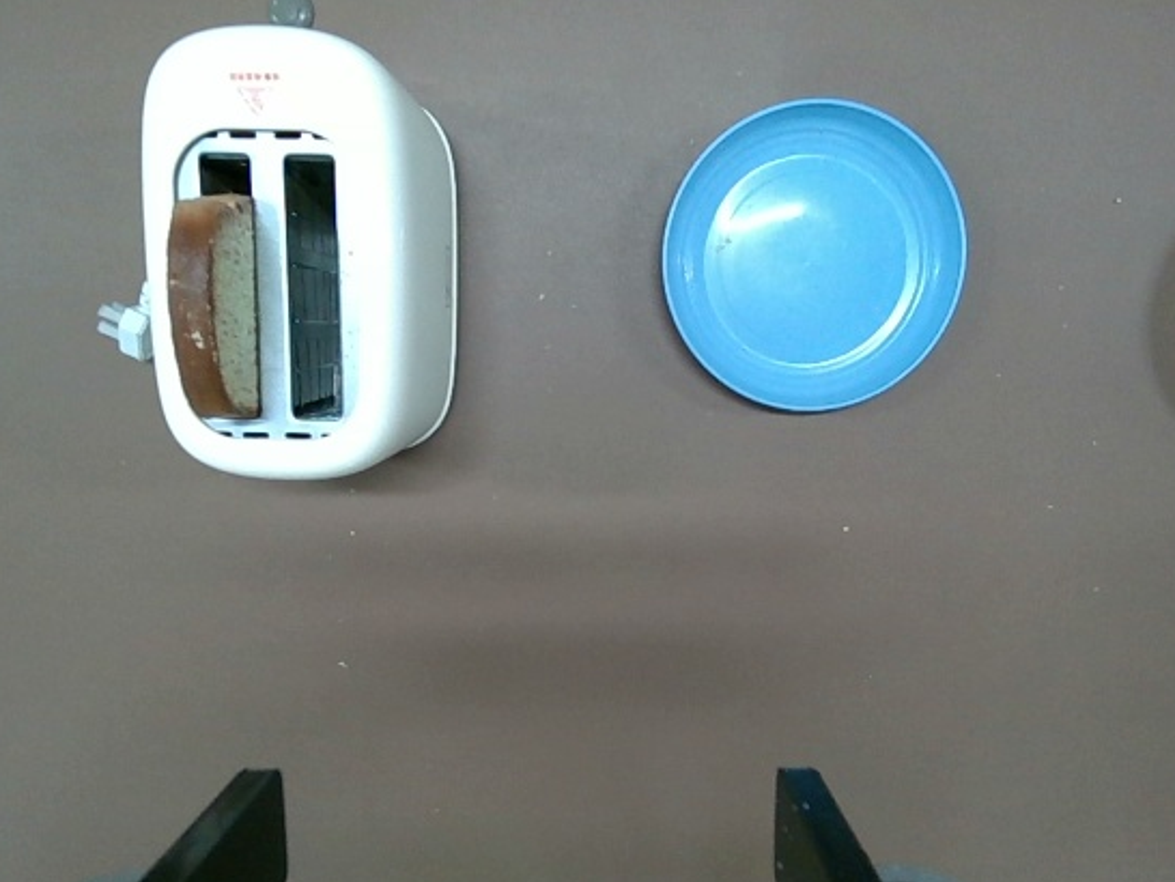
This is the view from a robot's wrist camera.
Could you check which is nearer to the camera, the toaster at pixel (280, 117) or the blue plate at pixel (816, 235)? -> The toaster.
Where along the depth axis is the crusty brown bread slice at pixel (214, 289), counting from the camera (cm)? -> 36.4 cm.
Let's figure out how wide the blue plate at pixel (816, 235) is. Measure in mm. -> 197 mm.
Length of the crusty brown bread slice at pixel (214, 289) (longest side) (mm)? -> 98 mm.
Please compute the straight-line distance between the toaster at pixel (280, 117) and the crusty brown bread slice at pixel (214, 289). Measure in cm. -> 9.7 cm.
